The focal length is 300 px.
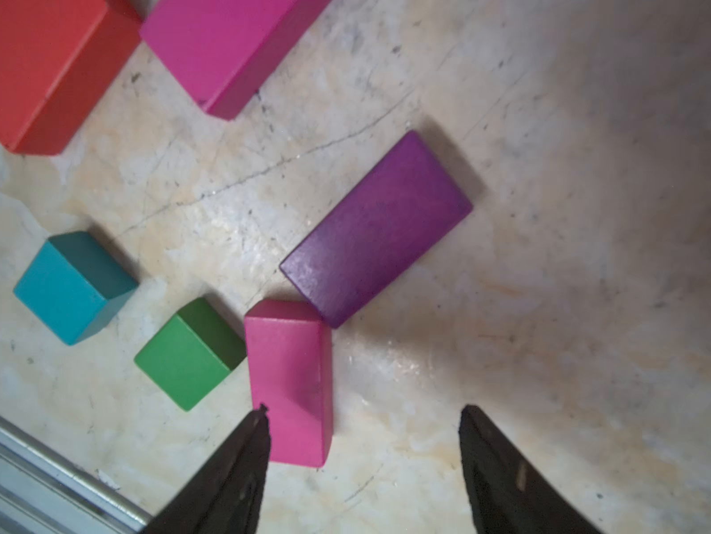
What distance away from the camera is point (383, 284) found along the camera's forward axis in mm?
98

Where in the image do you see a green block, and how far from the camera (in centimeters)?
[189,353], 11.4 centimeters

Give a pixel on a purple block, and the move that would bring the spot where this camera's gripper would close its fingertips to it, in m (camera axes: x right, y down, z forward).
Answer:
(376, 228), offset (0.005, -0.061, -0.002)

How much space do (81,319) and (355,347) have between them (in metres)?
0.107

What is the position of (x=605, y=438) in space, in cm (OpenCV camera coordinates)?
(9.9, 6.3, 11.7)

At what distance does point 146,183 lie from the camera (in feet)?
0.379

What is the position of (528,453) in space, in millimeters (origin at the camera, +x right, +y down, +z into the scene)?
(72, 72, 123)

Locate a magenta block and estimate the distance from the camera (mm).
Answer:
[226,46], 87 mm

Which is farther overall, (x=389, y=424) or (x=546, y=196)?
(x=389, y=424)

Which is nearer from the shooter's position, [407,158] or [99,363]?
[407,158]

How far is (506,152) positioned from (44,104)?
0.152 metres

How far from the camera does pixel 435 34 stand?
0.091m

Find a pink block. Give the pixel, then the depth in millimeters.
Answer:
[289,384], 109 millimeters

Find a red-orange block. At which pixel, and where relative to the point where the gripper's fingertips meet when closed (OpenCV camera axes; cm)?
[37,70], offset (-10.2, -10.8, -0.1)

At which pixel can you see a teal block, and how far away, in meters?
(73, 287), 0.114 meters

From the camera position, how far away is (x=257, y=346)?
0.106m

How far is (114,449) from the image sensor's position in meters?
0.155

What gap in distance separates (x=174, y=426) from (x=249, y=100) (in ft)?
0.462

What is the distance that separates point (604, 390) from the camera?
0.112 meters

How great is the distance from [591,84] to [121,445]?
0.797 ft

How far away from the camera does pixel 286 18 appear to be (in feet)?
0.276

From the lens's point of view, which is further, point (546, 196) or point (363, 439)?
point (363, 439)

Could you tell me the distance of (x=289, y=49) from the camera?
0.317ft
